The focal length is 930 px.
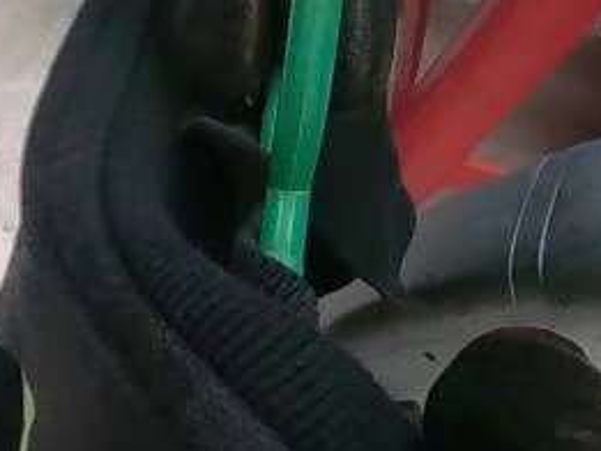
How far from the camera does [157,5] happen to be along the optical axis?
0.382ft

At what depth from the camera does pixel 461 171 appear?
909mm

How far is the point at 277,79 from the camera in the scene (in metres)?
0.115

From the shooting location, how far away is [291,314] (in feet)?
0.303

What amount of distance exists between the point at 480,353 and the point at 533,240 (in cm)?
28.1

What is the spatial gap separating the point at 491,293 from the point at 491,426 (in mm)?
299

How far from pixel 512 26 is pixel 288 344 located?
2.349 feet

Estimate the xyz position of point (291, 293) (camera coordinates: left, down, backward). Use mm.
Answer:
(1, 8, -102)

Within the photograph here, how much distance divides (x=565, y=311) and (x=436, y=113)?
51.3 cm

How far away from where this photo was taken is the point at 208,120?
11.6cm

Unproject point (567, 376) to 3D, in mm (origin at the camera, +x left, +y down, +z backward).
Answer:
(-23, 13, -85)

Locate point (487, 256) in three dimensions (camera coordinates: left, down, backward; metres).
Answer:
(-0.071, 0.013, -0.378)

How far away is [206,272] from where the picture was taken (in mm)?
93

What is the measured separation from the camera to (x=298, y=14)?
0.333ft

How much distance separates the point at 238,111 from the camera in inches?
4.70

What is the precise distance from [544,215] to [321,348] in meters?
0.286

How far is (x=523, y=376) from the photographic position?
3.35 inches

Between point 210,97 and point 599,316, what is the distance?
0.264 meters
